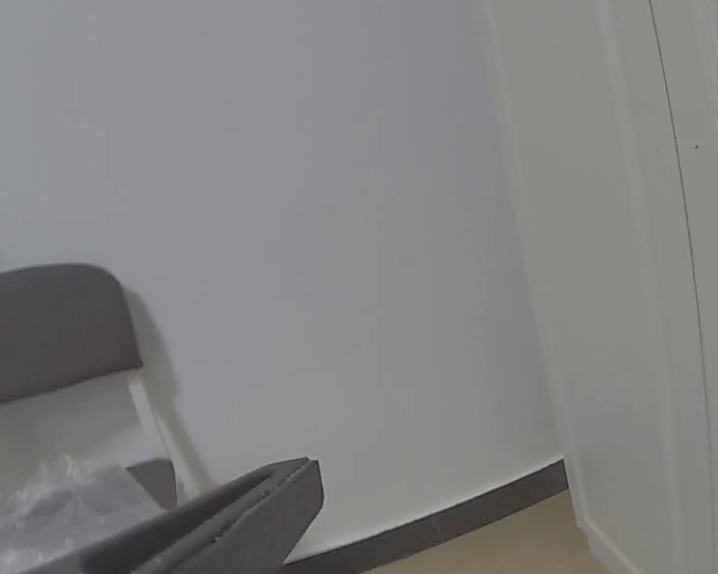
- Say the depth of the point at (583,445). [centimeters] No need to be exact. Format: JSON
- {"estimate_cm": 68}
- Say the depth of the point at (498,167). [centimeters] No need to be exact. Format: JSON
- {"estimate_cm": 89}
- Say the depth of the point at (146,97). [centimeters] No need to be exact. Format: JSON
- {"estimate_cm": 83}
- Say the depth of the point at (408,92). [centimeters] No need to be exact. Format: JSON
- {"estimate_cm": 85}
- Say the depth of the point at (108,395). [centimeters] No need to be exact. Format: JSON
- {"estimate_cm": 92}
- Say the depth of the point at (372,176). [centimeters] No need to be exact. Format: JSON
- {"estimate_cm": 88}
